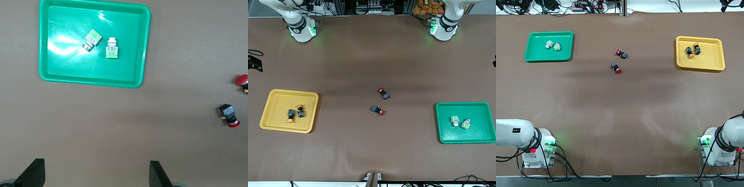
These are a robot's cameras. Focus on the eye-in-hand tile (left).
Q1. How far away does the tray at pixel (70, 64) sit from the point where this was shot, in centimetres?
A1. Maybe 59.1 cm.

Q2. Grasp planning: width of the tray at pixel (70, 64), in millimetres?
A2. It's about 340 mm across.

